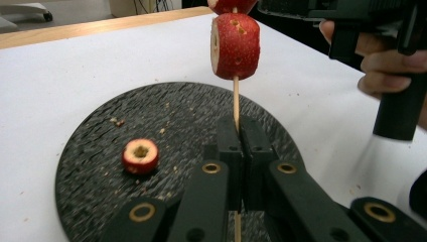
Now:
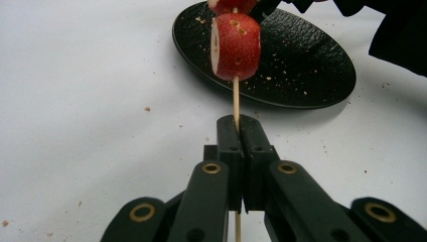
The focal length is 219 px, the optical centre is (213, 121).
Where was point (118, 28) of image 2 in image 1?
[9, 138]
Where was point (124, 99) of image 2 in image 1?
out of view
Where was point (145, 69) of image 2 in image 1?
[16, 212]
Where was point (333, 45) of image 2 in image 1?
[286, 143]
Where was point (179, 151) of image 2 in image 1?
out of view
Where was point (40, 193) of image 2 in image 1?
out of view
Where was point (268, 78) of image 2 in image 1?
hidden
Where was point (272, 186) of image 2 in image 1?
on the gripper
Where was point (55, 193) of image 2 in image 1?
out of view
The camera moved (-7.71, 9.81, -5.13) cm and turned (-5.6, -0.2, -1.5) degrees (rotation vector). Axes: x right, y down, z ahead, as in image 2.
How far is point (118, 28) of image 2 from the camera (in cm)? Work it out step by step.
Match in image 1: (9, 138)
Lens distortion: small
Without the rotation = (9, 138) rotated by (5.6, 0.2, 1.5) degrees = (11, 111)
Parallax in x = 11 - 118 = -107 px
Pixels from centre = 11 - 213 = -202 px
Depth = (focal length * move right - pixels from centre * move ahead) / parallax = (219 * (-7.71) - (-202) * (-5.13)) / (-107) = (-1688.49 - 1036.26) / (-107) = -2724.75 / (-107) = 25.5 cm
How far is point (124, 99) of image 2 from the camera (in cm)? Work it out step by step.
Match in image 1: out of view, so can't triangulate
Depth by eye ~ 18.6 cm
